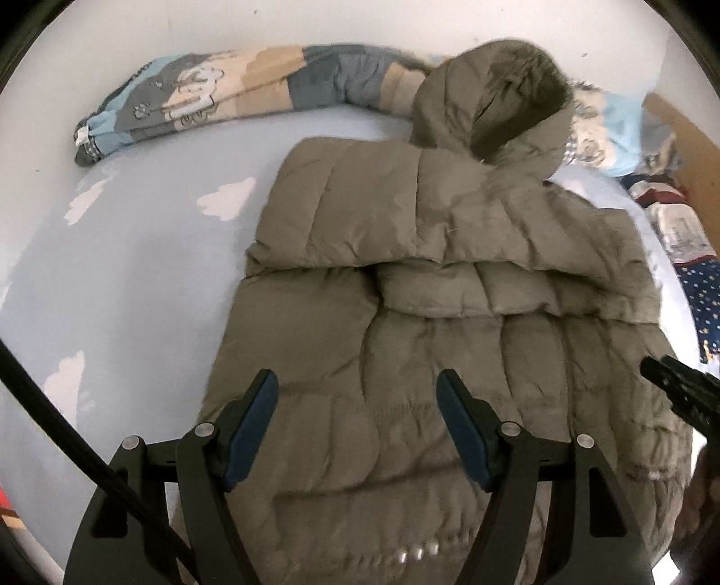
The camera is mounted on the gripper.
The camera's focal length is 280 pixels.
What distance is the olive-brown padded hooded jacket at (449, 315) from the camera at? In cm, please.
Depth: 17.2 cm.
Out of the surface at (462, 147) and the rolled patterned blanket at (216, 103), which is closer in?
It looks like the surface at (462, 147) is nearer.
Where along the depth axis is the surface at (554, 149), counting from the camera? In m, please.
Maybe 0.302 m.
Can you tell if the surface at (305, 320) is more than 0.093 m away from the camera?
yep
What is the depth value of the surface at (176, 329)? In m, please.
Close to 0.201 m.
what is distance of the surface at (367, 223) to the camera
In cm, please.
The depth is 17.4 cm.
